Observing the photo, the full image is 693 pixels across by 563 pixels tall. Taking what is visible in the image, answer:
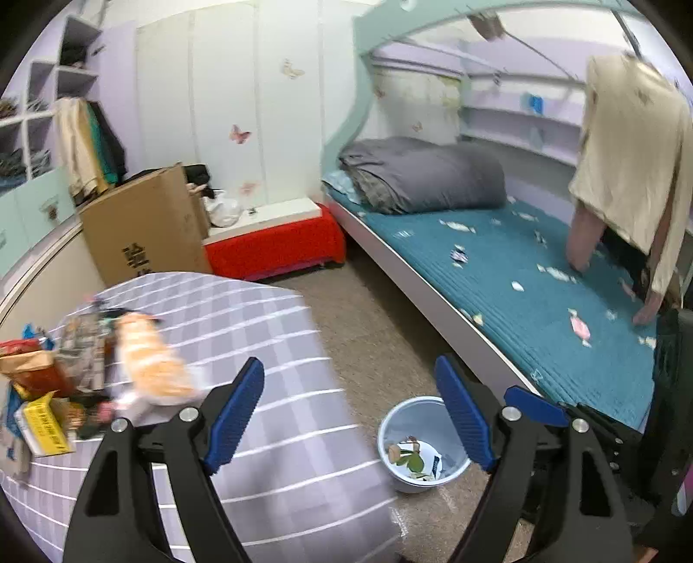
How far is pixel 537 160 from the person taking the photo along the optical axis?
48.57 inches

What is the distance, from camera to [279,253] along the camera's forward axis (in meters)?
1.45

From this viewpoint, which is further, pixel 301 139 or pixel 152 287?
pixel 301 139

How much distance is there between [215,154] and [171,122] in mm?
373

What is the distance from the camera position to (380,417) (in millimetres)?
865

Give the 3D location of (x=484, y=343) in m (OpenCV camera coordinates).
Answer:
(0.350, 0.140, 0.610)

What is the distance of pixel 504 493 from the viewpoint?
1.60 inches

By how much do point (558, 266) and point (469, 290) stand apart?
505 mm

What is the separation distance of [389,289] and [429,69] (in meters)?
1.62

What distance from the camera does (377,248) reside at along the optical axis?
1127 millimetres

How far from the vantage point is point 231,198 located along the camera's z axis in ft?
4.61

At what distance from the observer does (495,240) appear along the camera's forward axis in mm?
1004

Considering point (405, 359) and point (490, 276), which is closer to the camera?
point (490, 276)

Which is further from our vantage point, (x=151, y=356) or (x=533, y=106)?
(x=533, y=106)

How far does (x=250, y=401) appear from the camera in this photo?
9.6 cm

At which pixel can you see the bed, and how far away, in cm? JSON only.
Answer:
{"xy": [519, 277], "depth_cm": 77.6}

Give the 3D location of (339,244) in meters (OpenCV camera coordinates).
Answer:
(-0.054, -0.263, 1.560)

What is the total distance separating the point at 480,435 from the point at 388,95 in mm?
1947

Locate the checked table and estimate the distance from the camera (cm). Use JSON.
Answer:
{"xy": [259, 338], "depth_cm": 24.1}
